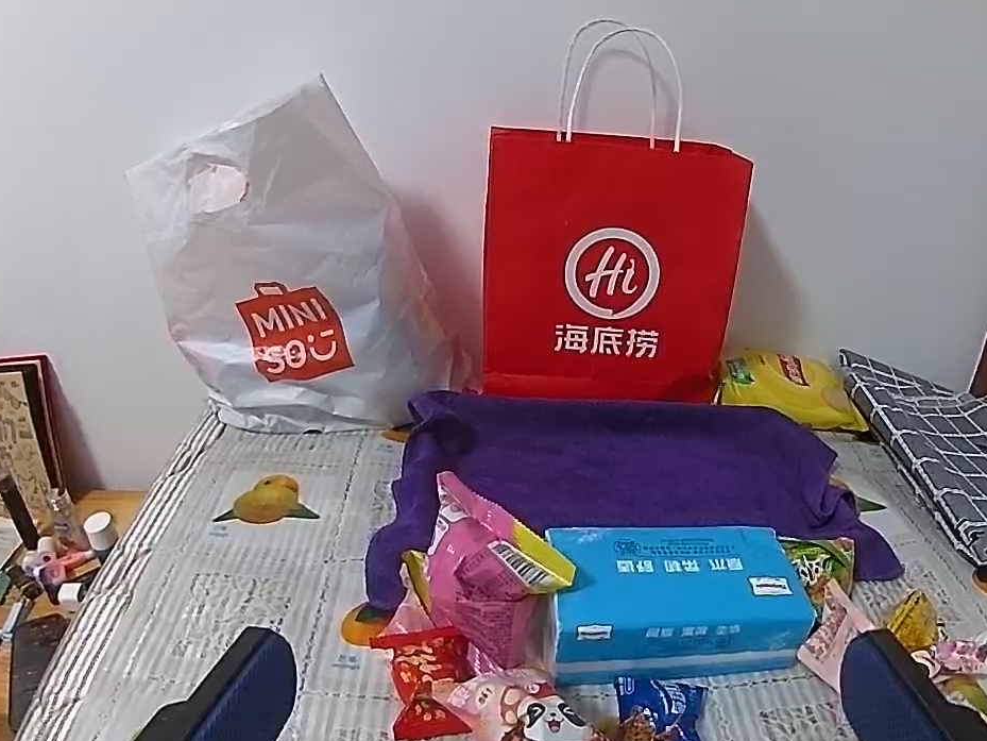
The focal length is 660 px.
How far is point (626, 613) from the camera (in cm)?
35.1
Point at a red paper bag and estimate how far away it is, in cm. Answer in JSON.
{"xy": [614, 263], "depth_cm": 55.9}
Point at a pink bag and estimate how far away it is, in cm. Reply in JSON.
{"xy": [492, 576], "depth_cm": 34.5}
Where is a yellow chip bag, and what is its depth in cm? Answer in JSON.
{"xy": [789, 390], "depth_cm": 66.4}
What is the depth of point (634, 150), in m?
0.504
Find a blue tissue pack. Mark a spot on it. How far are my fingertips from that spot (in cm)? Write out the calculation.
Where the fingertips would meet: at (567, 618), depth ~ 13.1 cm
Blue tissue pack: at (678, 598), depth ~ 36.1 cm
Ahead = object depth - fingertip depth = 36.1 - 13.1 = 23.0 cm
Right of the fingertips ~ 6.2 cm
Down from the fingertips ~ 5.0 cm
Distance = sqrt(ahead**2 + right**2 + down**2) = sqrt(23.0**2 + 6.2**2 + 5.0**2) = 24.3 cm
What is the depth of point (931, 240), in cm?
68.7
